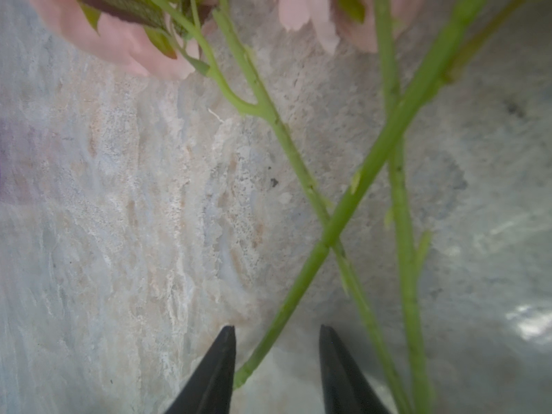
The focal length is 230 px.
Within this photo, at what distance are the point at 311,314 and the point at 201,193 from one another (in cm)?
7.8

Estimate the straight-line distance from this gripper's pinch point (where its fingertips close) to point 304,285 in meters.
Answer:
0.02

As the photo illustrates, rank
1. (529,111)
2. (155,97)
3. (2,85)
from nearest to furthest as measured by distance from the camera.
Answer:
(529,111), (155,97), (2,85)

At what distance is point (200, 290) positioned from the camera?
5.12 inches

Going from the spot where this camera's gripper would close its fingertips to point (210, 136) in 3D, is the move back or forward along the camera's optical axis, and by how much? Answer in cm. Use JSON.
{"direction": "forward", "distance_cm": 2.1}

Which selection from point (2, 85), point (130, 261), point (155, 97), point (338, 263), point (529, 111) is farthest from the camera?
point (2, 85)

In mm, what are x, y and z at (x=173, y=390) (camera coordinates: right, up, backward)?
(-67, -112, -152)

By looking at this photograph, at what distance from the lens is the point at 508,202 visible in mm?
66

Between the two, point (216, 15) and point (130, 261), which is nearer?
point (216, 15)

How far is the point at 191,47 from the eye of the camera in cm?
10.4

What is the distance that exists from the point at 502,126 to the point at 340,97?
48mm

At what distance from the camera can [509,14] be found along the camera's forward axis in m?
0.06

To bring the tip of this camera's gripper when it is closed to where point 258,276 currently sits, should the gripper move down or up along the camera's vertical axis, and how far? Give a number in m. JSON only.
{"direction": "up", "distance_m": 0.019}

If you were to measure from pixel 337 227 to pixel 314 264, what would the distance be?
1.8cm

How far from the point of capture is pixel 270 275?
10.7 cm

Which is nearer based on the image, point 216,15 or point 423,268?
point 423,268

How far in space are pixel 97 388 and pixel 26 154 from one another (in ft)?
0.72

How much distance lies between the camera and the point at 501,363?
0.232ft

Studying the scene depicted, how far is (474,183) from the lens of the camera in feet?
0.23

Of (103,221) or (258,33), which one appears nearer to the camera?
(258,33)

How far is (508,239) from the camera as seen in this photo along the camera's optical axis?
0.220 feet

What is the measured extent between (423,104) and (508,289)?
5.8 centimetres

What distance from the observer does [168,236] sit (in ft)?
0.45

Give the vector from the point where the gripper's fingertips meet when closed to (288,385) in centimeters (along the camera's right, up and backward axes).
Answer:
(0.7, -2.8, -1.4)

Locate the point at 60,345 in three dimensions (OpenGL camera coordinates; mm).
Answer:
(-219, -132, -236)

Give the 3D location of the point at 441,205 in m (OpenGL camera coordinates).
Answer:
(0.053, 0.001, -0.074)
